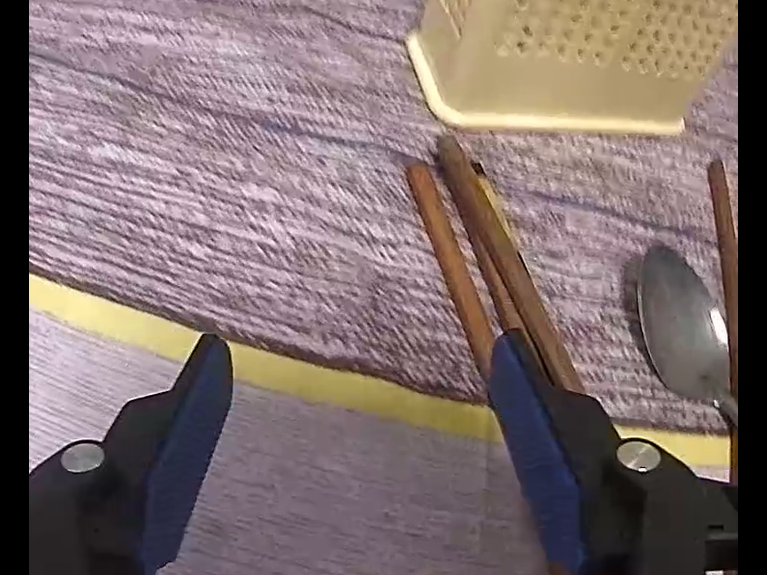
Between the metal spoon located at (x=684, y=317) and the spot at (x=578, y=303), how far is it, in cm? around 3.8 centimetres
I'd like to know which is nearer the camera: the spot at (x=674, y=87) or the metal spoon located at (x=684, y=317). the metal spoon located at (x=684, y=317)
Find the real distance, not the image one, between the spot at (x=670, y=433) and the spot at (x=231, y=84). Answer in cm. around 19.8 centimetres
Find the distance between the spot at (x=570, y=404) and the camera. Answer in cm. around 9.5 centimetres
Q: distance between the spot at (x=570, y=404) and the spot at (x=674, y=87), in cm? around 19.4 centimetres
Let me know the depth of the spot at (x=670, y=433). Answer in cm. around 16.8 centimetres
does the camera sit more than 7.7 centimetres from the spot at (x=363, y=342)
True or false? true
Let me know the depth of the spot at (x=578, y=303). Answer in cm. around 18.9 centimetres
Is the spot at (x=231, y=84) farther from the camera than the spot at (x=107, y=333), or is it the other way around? the spot at (x=231, y=84)
